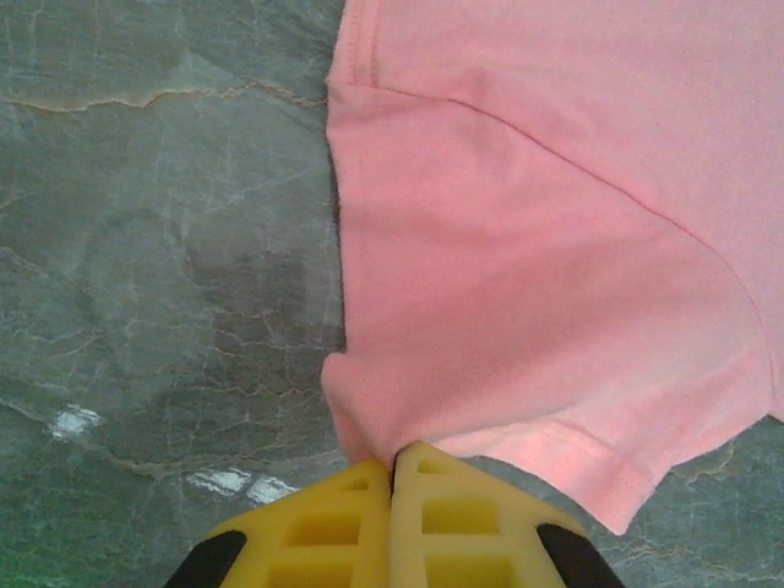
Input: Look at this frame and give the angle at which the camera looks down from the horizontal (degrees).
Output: 75
